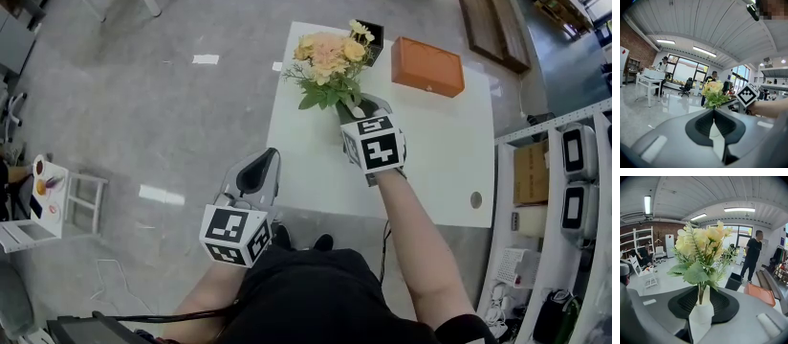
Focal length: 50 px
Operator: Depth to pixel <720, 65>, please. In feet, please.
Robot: 12.9 ft.
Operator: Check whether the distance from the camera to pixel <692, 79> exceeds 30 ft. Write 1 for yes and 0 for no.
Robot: 0
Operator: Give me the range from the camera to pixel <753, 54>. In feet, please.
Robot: 4.3 ft.
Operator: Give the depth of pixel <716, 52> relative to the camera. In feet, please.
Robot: 7.9 ft.
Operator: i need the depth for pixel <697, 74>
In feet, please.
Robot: 13.2 ft.
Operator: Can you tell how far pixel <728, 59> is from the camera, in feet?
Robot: 8.5 ft.
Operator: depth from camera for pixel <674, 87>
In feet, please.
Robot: 11.5 ft.
